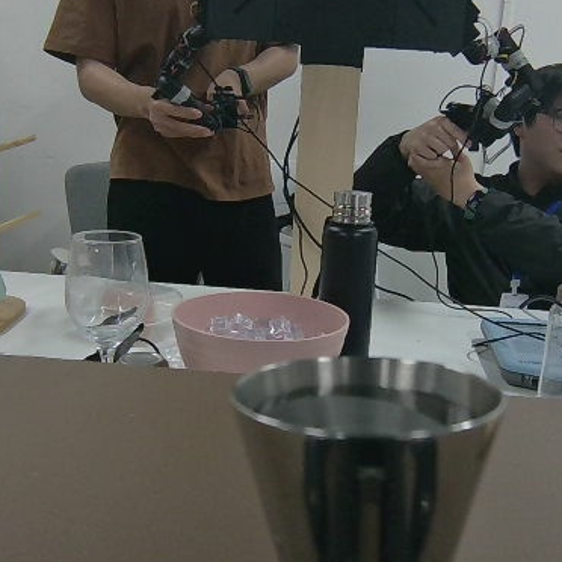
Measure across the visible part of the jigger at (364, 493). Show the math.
True span ≈ 6.7 cm
Opposite edges: (259, 493), (475, 493)
Span in the image = 475 − 259 = 216 px
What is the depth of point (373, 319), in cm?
114.4
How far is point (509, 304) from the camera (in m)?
1.367
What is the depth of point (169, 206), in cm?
153.9
